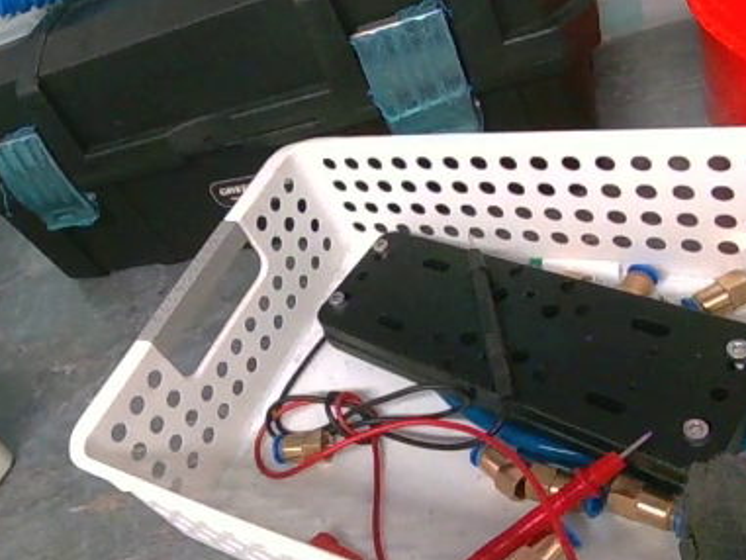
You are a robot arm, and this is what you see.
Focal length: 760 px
- Which way, and how far, should the hand shift sideways to be centered on the white basket at (x=699, y=204)? Use a full sentence.
- The sideways correction needed to align the end effector with the white basket at (x=699, y=204) is 16.6 cm right.
- Along the approach direction, how far must the gripper still advance to reach the white basket at (x=699, y=204)? Use a full sentence.
- The forward offset of the white basket at (x=699, y=204) from the gripper's fingertips along the gripper's pointing direction is 22.4 cm.
